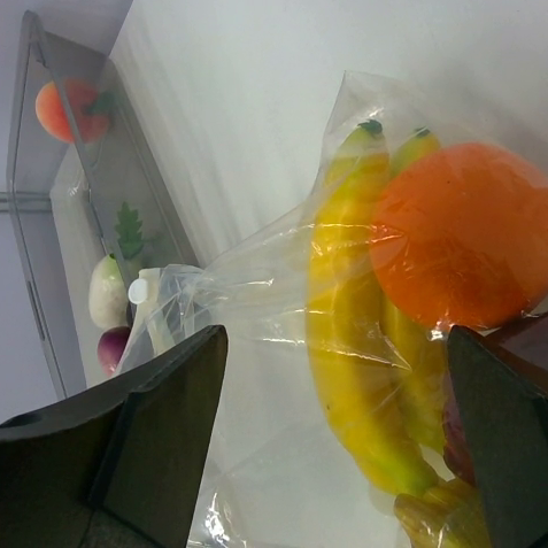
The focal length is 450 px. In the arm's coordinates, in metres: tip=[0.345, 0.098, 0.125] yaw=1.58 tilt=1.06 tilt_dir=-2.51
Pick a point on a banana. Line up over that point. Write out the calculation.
Banana: pixel (424, 353)
Spot straight below the gripper: (407, 321)
Error right in the image: about 0.006 m
Error up in the image: about -0.012 m
Image right, in the arm's axes = (cos(yaw), sin(yaw)) = (cos(1.58), sin(1.58)) = (-0.009, 1.000)
Image up, in the arm's axes = (-sin(yaw), cos(yaw)) = (-1.000, -0.009)
Move = error right * image right + error up * image up = 0.006 * (-0.009, 1.000) + (-0.012) * (-1.000, -0.009) = (0.012, 0.006) m
Target = tip + move = (0.345, 0.098) + (0.012, 0.006) = (0.357, 0.104) m
Distance to move = sqrt(0.012^2 + 0.006^2) = 0.013 m
Lined up before moving (within 0.02 m)? 0.013 < 0.02, so yes
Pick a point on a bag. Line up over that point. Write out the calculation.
Bag: pixel (426, 229)
Spot straight below the gripper: (407, 321)
Error right in the image: about 0.015 m
Error up in the image: about 0.035 m
Image right, in the arm's axes = (cos(yaw), sin(yaw)) = (cos(1.58), sin(1.58)) = (-0.009, 1.000)
Image up, in the arm's axes = (-sin(yaw), cos(yaw)) = (-1.000, -0.009)
Move = error right * image right + error up * image up = 0.015 * (-0.009, 1.000) + 0.035 * (-1.000, -0.009) = (-0.035, 0.015) m
Target = tip + move = (0.345, 0.098) + (-0.035, 0.015) = (0.310, 0.113) m
Distance to move = sqrt((-0.035)^2 + 0.015^2) = 0.038 m
Lined up before moving (within 0.02 m)? 0.038 >= 0.02, so no
